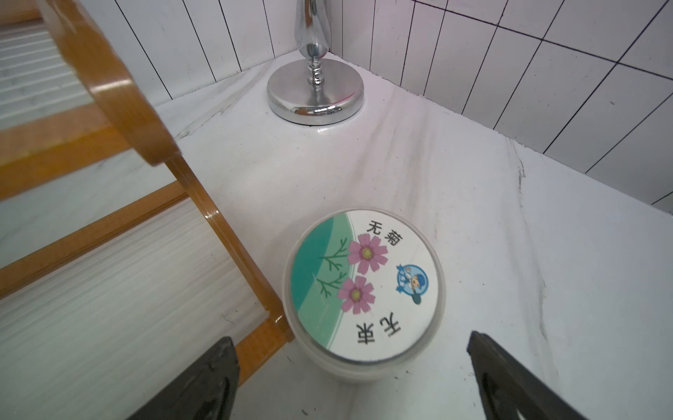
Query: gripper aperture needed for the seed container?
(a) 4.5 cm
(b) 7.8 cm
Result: b
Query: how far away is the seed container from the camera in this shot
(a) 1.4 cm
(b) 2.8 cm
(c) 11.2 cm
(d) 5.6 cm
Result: c
